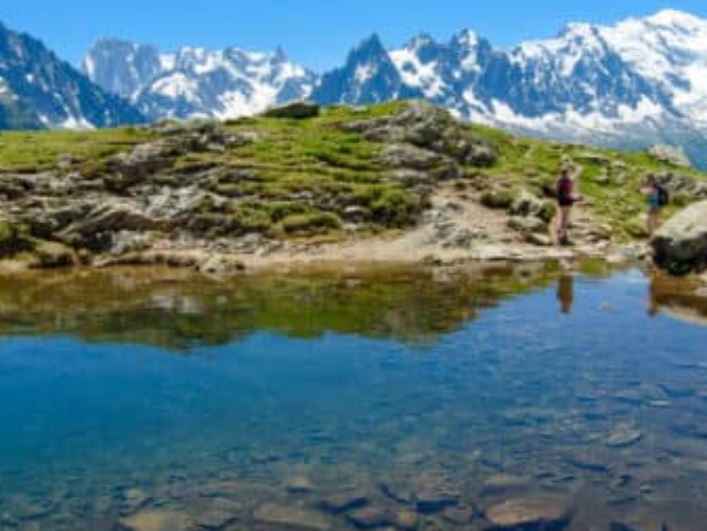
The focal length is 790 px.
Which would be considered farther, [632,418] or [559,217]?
[559,217]

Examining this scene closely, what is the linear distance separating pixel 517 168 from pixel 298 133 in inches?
706

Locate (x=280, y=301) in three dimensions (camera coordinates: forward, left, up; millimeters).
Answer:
(34579, 3134, -1423)

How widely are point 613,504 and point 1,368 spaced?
18.3m

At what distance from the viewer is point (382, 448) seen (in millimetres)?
16897

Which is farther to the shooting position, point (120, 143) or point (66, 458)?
point (120, 143)

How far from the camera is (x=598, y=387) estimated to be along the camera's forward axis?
804 inches

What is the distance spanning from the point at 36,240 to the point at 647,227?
123 feet

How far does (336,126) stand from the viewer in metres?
66.1

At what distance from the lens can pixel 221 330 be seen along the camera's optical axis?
95.3ft

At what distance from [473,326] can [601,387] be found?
8115mm

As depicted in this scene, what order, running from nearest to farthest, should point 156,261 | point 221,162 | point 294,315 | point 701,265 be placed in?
1. point 294,315
2. point 701,265
3. point 156,261
4. point 221,162

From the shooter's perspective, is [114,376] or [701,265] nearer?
[114,376]

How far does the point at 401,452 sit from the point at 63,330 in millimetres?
17351

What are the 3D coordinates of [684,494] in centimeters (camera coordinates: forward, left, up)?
(1413, -577, -391)

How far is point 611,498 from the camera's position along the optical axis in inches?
555

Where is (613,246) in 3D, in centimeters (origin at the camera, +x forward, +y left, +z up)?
(4724, -1563, 125)

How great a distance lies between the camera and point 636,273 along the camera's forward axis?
128ft

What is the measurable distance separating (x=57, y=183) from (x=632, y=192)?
1673 inches

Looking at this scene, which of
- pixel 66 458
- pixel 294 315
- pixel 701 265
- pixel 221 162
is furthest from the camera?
pixel 221 162

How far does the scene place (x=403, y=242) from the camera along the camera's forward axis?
1883 inches

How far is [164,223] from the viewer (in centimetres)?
4856

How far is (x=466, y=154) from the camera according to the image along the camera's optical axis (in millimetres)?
62965
